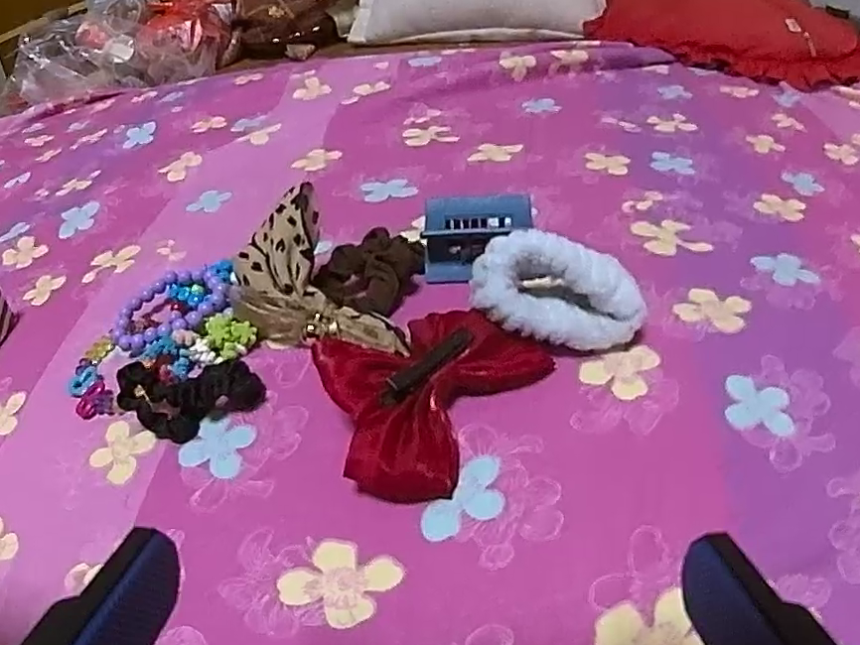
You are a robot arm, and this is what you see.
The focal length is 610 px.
1. If this photo were flipped top-to-bottom, which side of the red velvet bow seen at column 405, row 446 would the white fluffy scrunchie seen at column 588, row 303 be on: right or left?
right
2. Which way would a fan aimed from the red velvet bow seen at column 405, row 446 at the black scrunchie seen at column 168, row 410 push the air, left or right as seen by the camera?
left
3. If you walked around to the far side and faced the camera, would the white fluffy scrunchie seen at column 588, row 303 be on your left or right relative to the brown scrunchie seen at column 366, row 276?
left
4. Imagine looking back at the camera from the far side of the scene. Would the black scrunchie seen at column 168, row 410 be on your right or left compared to the brown scrunchie seen at column 366, row 276?
right
5. If pixels are streamed from the bottom row upward, does the brown scrunchie seen at column 366, row 276 arrive before the red velvet bow seen at column 405, row 446?
no
